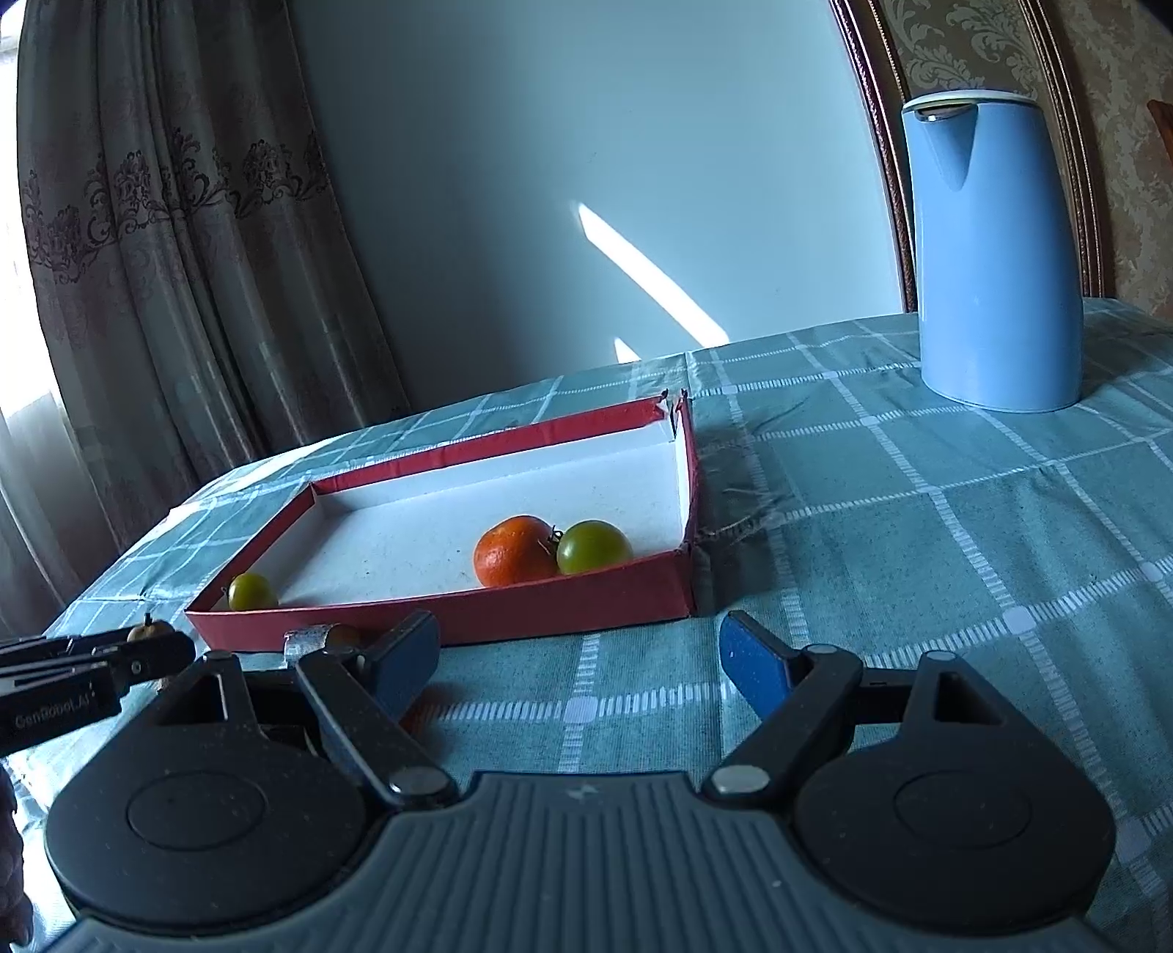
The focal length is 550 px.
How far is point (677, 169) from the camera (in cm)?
89.6
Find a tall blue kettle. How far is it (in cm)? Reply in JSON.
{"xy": [995, 246], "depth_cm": 25.8}
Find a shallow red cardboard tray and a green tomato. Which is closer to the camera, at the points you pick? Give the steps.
Shallow red cardboard tray: pixel (624, 458), depth ≈ 37.9 cm
Green tomato: pixel (592, 544), depth ≈ 24.5 cm
Compare the depths: 24.5 < 37.9
Closer: green tomato
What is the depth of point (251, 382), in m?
1.01
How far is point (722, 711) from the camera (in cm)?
18.0
